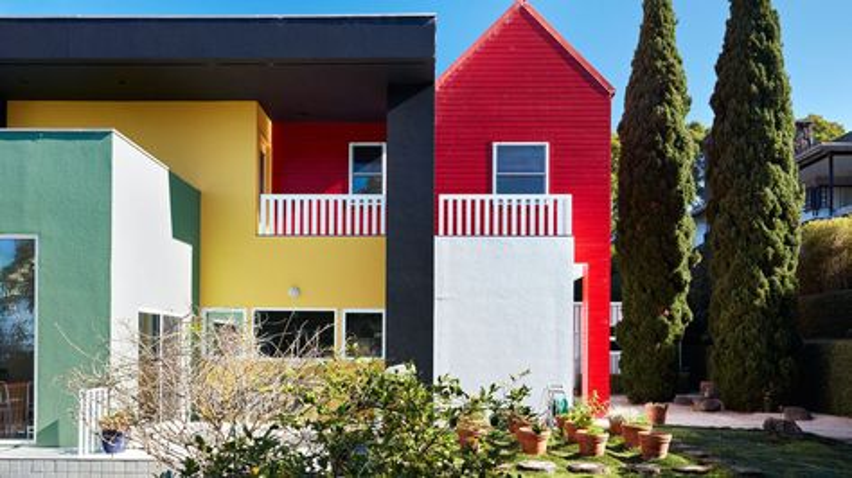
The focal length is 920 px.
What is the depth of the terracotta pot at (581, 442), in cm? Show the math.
Endpoints: (579, 428), (582, 455)
Real span ~ 35.8 cm
Apparent span = sqrt((582 - 579)**2 + (455 - 428)**2) = 27 px
Depth = focal length * real span / apparent span = 920 * 35.8 / 27 = 1219.9 cm
